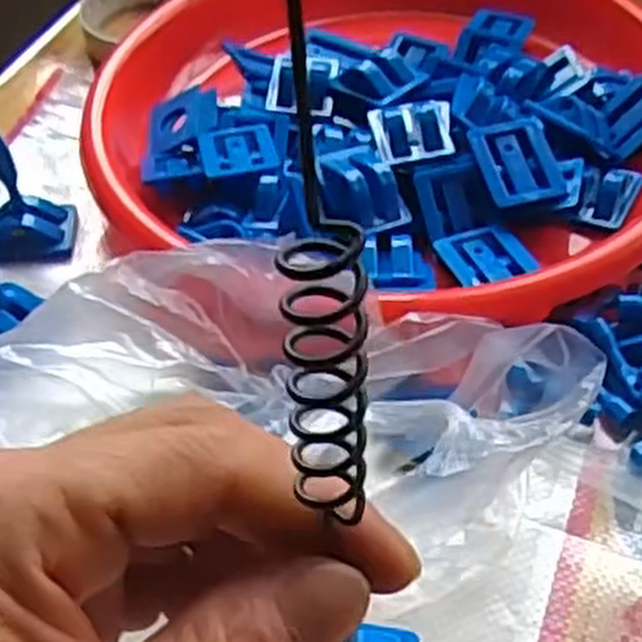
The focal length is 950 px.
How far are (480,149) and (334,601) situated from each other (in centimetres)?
31.4

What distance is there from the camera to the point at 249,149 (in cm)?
46.2

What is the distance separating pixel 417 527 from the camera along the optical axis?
32.1 centimetres

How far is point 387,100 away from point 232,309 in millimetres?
169

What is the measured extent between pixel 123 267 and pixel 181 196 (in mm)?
121

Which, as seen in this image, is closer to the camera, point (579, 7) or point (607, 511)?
point (607, 511)

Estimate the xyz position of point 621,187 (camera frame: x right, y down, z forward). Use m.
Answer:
(0.144, -0.064, 0.452)

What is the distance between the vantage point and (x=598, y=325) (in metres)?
0.38

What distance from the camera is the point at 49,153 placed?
20.50 inches

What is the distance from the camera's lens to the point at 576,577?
12.79 inches

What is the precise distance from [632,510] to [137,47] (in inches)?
13.99

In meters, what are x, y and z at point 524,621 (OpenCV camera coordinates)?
(0.069, 0.102, 0.314)

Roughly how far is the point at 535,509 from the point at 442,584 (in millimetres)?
52

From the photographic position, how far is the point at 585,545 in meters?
0.33

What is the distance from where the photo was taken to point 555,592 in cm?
32.2

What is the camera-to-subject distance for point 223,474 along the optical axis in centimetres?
16.2

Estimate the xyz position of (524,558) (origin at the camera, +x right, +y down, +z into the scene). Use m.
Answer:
(0.073, 0.085, 0.332)

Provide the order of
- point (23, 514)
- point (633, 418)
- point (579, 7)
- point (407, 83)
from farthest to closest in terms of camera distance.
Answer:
point (579, 7), point (407, 83), point (633, 418), point (23, 514)

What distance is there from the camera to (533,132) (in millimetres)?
444

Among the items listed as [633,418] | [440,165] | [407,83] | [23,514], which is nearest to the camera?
[23,514]

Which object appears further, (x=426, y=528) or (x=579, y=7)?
(x=579, y=7)

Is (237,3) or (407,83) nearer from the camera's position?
(407,83)

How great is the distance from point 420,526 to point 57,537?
0.625ft
